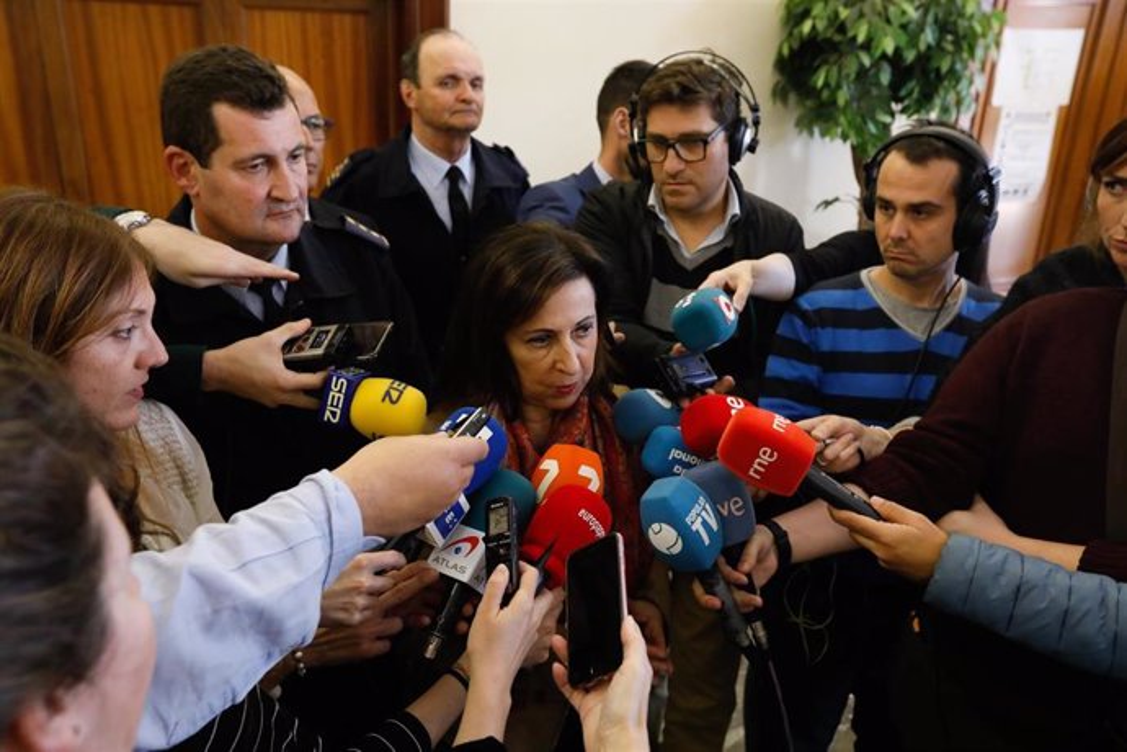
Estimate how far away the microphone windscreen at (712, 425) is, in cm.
108.7
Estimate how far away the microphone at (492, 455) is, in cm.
102.6
